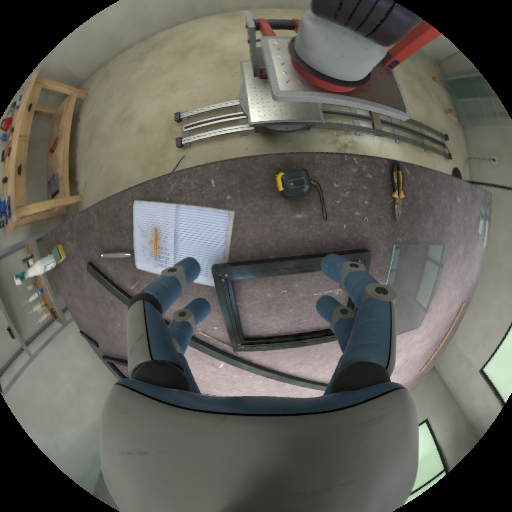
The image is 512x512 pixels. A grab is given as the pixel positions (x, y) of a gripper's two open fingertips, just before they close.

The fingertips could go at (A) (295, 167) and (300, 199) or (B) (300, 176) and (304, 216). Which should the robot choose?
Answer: A

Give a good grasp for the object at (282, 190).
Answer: [[273, 189], [312, 180]]

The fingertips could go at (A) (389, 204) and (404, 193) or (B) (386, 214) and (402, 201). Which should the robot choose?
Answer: A

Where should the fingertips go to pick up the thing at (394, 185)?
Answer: [[386, 186], [405, 189]]

